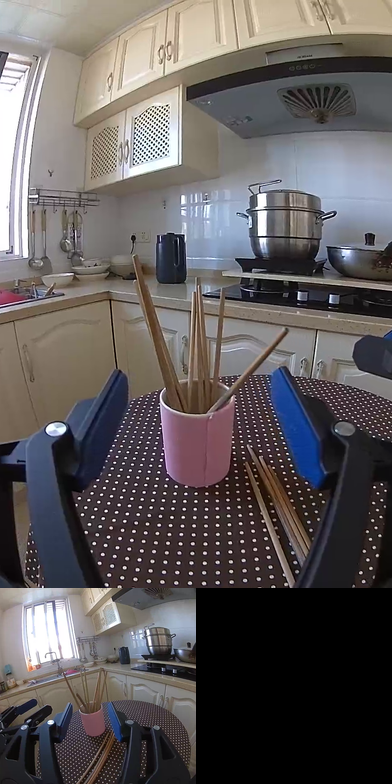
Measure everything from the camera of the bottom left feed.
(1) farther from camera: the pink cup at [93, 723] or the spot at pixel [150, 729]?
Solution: pink cup at [93, 723]
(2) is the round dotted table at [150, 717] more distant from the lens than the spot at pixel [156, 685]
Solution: No.
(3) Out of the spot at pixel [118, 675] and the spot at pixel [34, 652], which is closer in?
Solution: spot at pixel [118, 675]
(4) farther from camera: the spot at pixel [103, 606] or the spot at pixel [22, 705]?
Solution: spot at pixel [103, 606]
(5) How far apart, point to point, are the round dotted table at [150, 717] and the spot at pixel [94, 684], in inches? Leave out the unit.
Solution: 34.8
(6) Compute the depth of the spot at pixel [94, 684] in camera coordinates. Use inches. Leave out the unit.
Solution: 45.9
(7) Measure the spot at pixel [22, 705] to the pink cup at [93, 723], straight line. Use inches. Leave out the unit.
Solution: 8.6
